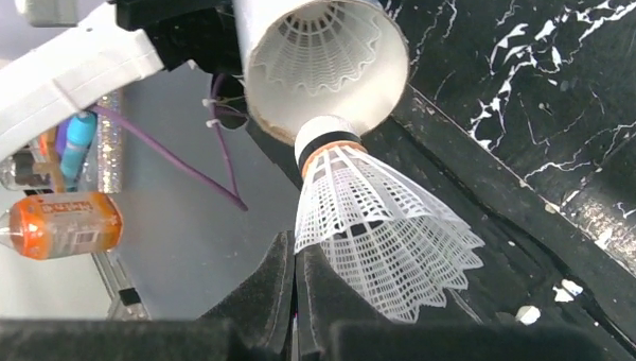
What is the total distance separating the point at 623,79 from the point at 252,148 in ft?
1.174

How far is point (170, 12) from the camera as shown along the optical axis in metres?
0.303

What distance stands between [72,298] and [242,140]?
2.066 meters

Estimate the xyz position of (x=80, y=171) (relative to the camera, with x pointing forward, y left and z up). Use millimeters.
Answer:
(857, 455, 17)

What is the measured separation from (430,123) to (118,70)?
0.912ft

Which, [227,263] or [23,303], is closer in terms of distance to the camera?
[227,263]

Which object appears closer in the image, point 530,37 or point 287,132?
point 287,132

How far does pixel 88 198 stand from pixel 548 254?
68.3 centimetres

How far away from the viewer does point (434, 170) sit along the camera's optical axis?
38.1cm

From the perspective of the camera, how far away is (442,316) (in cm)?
37.4

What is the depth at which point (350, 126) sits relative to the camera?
0.174 metres

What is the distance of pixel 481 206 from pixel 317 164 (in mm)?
240

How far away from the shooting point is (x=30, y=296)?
2.064 metres

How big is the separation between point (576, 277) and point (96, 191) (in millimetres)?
764

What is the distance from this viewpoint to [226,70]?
475mm

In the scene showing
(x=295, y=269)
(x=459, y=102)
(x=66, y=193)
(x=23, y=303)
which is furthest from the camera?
(x=23, y=303)

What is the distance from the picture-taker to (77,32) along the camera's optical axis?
1.269ft

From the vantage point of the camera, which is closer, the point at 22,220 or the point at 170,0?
the point at 170,0

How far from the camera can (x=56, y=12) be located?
0.232 m

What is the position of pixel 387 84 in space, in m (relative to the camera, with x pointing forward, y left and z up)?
(0.187, -0.028, 0.039)

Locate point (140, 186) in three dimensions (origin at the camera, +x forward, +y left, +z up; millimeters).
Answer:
(715, 281, -9)

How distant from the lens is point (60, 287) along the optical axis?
2.161 meters

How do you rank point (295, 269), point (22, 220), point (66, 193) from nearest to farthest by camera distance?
point (295, 269) → point (22, 220) → point (66, 193)
